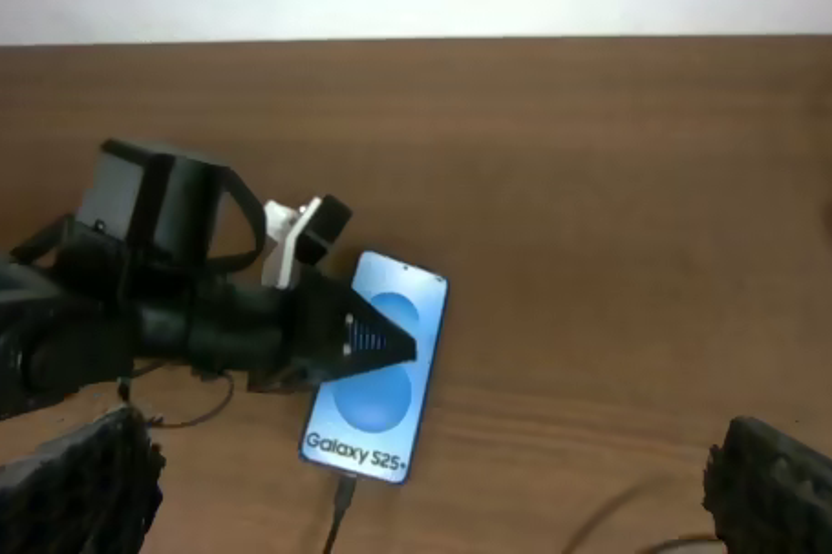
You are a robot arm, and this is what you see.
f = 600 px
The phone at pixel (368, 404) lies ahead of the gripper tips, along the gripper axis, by 0.25 meters.
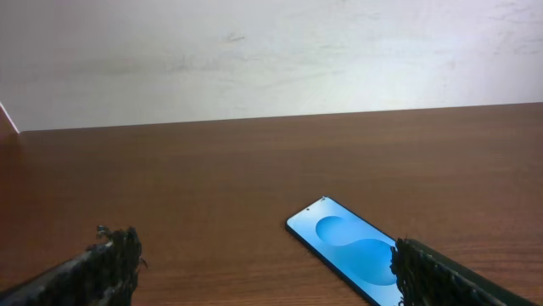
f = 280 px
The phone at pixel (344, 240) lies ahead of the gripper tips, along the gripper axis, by 0.16 meters.
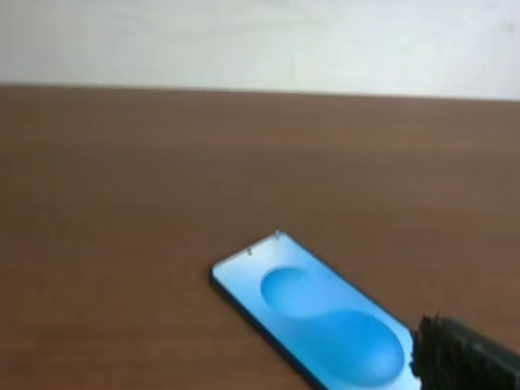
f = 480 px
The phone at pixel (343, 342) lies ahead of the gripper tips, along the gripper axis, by 0.14 meters.
